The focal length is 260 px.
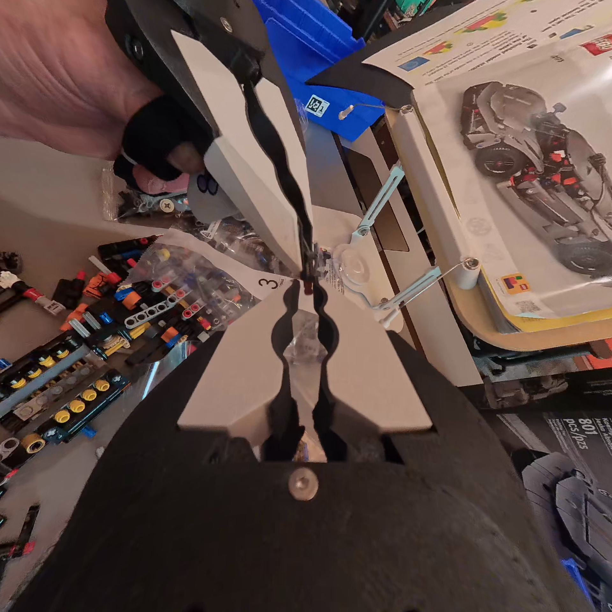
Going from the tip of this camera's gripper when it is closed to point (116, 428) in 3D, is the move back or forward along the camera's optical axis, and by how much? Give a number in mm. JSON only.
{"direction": "forward", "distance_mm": 37}

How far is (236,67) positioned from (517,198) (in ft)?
0.804

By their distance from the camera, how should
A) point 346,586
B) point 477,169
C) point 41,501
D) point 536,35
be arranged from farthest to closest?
point 536,35
point 477,169
point 41,501
point 346,586

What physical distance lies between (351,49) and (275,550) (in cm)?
82.0

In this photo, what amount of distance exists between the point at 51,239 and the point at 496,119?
1.354 feet

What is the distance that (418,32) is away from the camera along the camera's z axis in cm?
36.9

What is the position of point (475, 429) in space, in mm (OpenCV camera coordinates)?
(42, 30, 63)

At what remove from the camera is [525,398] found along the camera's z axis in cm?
34.2

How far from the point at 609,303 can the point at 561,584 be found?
0.731ft

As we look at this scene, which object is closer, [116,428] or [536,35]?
[116,428]

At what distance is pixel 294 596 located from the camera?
0.122 feet

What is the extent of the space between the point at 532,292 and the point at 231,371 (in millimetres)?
239

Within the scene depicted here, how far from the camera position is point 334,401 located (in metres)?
0.070

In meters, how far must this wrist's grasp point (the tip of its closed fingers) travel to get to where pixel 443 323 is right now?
0.458

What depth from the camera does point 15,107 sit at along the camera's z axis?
0.132 m

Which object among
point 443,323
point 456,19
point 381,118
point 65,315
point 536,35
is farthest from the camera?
point 381,118

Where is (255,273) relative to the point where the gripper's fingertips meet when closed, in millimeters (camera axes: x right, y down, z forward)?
(-55, -20, 123)

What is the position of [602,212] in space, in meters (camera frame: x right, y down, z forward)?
(0.244, -0.077, 0.212)

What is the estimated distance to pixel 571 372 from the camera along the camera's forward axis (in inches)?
12.92

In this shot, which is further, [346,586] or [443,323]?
[443,323]

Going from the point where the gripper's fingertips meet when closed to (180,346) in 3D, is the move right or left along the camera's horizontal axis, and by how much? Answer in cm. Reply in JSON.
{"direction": "left", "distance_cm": 10.0}

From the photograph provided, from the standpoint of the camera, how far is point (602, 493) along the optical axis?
0.275 meters

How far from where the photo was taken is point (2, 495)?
0.148m

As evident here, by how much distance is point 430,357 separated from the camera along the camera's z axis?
17.46 inches

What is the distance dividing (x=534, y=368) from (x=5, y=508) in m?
2.518

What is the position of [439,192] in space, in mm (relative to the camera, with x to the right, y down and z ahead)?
(124, -106, 240)

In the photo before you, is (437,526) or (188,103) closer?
(437,526)
